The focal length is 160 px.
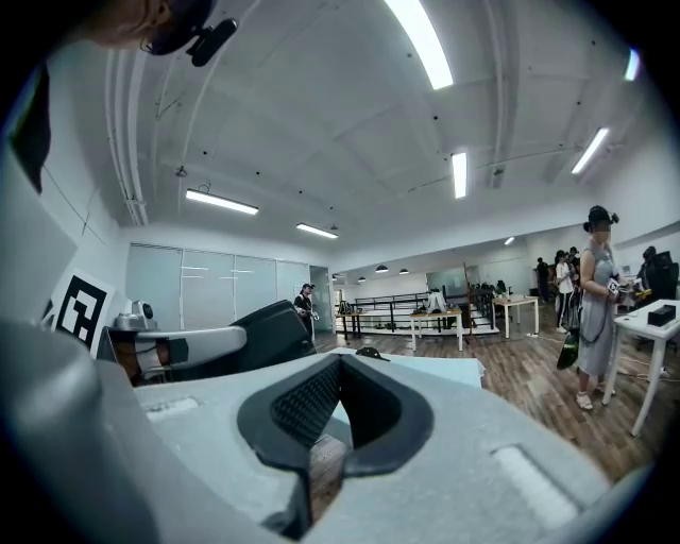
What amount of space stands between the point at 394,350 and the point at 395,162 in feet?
12.33

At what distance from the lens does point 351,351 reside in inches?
54.69

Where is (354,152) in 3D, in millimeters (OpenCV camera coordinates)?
(186, -2113, 2402)

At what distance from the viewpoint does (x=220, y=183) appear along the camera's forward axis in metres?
2.50

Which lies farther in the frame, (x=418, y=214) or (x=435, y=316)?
(x=418, y=214)

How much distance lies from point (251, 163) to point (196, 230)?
1778mm

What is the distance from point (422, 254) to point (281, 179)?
3.75 m

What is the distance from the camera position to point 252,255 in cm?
345.3

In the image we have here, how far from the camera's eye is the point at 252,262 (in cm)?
345.2

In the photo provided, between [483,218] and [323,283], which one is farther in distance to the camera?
[323,283]

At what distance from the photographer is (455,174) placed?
1.82 metres

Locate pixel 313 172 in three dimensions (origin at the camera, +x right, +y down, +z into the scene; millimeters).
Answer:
(-583, -1994, 2829)

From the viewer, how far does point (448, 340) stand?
304.4 cm

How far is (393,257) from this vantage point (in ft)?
14.27

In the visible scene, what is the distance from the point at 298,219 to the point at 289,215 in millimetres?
330

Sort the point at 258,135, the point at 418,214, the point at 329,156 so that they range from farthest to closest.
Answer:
the point at 418,214, the point at 329,156, the point at 258,135

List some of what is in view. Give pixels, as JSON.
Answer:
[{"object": "dark slab", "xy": [261, 335]}]

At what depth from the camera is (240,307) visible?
10.108ft
